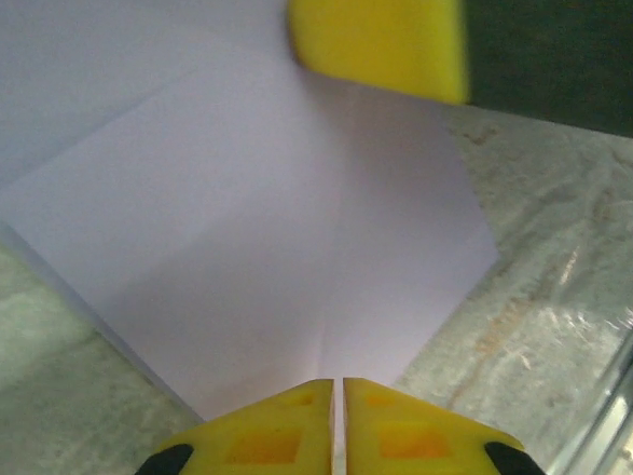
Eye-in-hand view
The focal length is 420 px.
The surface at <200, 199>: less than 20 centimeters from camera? Yes
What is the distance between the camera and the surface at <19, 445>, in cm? 7.5 centimeters
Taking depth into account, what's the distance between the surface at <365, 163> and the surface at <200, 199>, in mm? 43 millimeters
